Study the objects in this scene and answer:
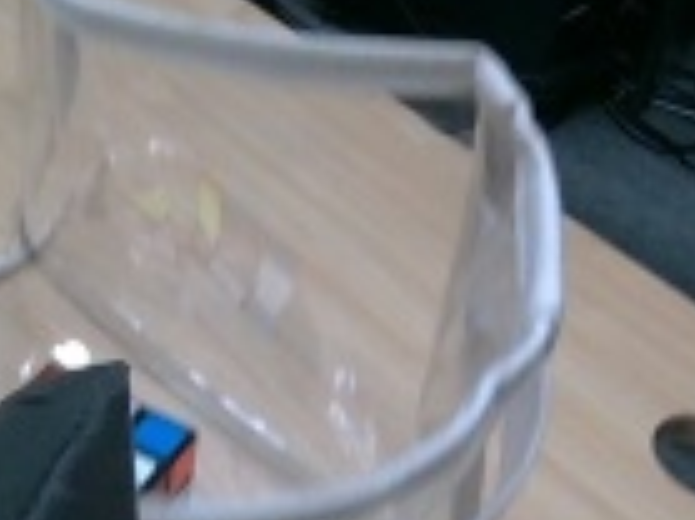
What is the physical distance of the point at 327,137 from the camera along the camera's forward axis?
23.25 inches

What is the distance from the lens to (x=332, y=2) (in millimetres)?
1942

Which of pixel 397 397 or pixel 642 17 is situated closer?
pixel 397 397

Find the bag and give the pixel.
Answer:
(517, 257)

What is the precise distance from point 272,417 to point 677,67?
197.0cm

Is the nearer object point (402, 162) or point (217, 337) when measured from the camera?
point (217, 337)

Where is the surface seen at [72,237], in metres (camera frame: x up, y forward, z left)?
(0.009, 0.486, 0.121)

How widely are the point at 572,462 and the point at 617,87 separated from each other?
1.67m

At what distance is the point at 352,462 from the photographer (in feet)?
1.36

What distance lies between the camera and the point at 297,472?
40.5 centimetres

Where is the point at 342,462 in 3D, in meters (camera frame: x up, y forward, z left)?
(-0.078, 0.413, 0.002)

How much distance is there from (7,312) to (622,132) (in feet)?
5.49

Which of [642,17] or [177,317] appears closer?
[177,317]

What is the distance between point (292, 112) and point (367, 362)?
19.3cm

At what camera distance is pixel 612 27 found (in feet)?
6.52

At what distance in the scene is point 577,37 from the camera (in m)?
1.93

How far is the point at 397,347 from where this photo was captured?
0.47 meters

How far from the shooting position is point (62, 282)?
18.36 inches
